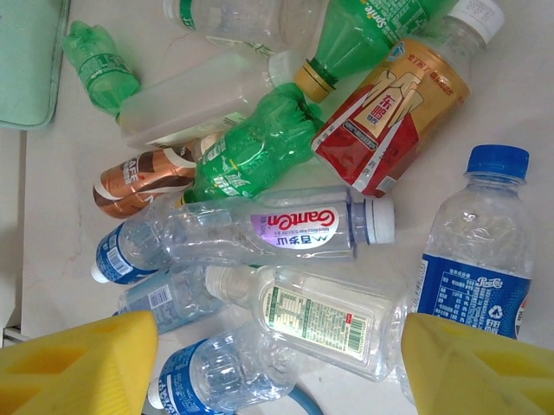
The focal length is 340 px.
**Question:** When the blue-capped bottle at (476, 270) is spotted after the green-white label at (102, 64) during a straight side-to-side glance across the photo, toward which side, left or right, is the glance moving?
**Answer:** right

**Question:** In a Ken Burns effect going from the green-white label at (102, 64) to the blue-capped bottle at (476, 270), does the view drift left or right?
**Answer:** right

